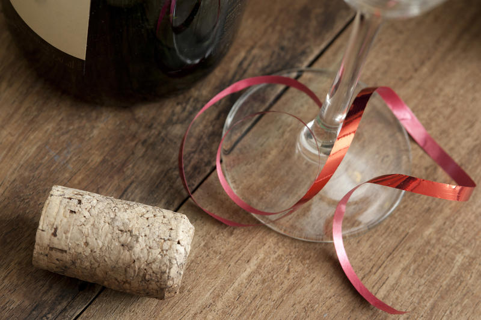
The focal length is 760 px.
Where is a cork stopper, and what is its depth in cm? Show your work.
Location: (113, 242)
Opposite edges: (38, 225), (186, 260)
Apparent size = sqrt((186 - 38)^2 + (260 - 225)^2) = 152 px
Real size ≈ 4.5 cm
Depth = focal length * real size / apparent size = 760 * 4.5 / 152 = 22.5 cm
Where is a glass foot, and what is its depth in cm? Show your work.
Location: (296, 168)
Opposite edges: (223, 130), (402, 192)
Apparent size = sqrt((402 - 223)^2 + (192 - 130)^2) = 189 px
Real size ≈ 6.6 cm
Depth = focal length * real size / apparent size = 760 * 6.6 / 189 = 26.5 cm
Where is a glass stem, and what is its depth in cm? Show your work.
Location: (341, 87)
Opposite edges: (311, 157), (373, 15)
Apparent size = sqrt((373 - 311)^2 + (157 - 15)^2) = 155 px
Real size ≈ 4.8 cm
Depth = focal length * real size / apparent size = 760 * 4.8 / 155 = 23.5 cm
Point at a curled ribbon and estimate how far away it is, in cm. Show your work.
Location: (335, 162)
Opposite edges: (183, 138), (472, 189)
Apparent size = sqrt((472 - 183)^2 + (189 - 138)^2) = 293 px
Real size ≈ 9.6 cm
Depth = focal length * real size / apparent size = 760 * 9.6 / 293 = 24.9 cm
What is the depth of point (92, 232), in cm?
22.1
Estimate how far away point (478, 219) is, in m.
0.260
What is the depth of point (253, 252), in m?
0.248
